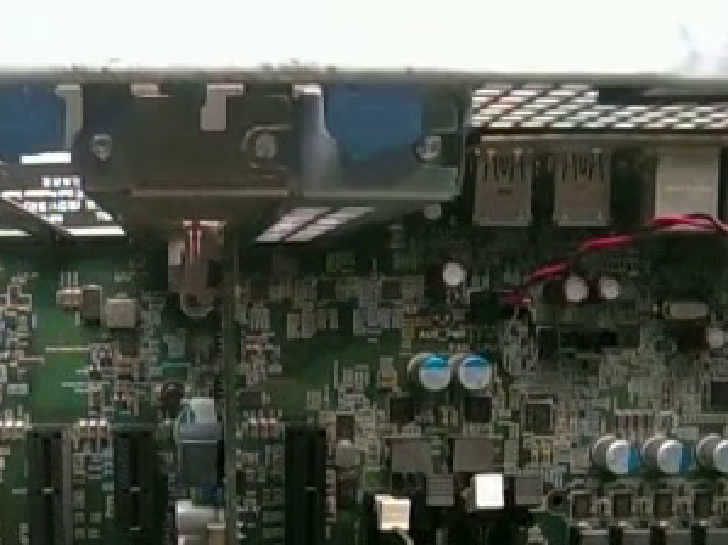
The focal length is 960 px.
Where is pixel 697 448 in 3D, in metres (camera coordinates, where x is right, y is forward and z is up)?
(0.081, 0.248, -0.044)

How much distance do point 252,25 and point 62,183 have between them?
5.5 cm

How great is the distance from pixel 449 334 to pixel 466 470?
0.033m

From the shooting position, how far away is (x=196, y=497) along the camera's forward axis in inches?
6.75

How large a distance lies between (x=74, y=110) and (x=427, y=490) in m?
0.137

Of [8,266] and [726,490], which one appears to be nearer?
[8,266]

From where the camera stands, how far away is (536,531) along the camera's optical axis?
0.241 m

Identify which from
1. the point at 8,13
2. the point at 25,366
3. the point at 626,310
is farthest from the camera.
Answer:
the point at 626,310

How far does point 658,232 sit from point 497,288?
3.8cm

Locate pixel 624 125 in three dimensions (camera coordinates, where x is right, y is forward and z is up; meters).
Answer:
(0.050, 0.202, 0.028)

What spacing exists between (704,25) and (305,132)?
4.8 cm

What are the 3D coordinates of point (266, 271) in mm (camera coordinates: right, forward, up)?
(-24, 231, 0)

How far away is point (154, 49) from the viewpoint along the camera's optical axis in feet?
0.263

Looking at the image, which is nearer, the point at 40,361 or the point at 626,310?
the point at 40,361

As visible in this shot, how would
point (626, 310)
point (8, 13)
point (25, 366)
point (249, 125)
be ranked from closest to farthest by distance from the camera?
point (8, 13) < point (249, 125) < point (25, 366) < point (626, 310)

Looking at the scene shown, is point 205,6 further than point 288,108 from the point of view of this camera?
No

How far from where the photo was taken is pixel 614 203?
0.235m

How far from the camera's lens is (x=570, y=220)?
0.754 feet

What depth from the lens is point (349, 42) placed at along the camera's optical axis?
83 mm

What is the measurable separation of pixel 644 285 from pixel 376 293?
6.5 centimetres

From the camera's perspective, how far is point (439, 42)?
0.277 ft

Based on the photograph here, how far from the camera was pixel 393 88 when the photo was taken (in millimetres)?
111

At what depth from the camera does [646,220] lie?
222mm
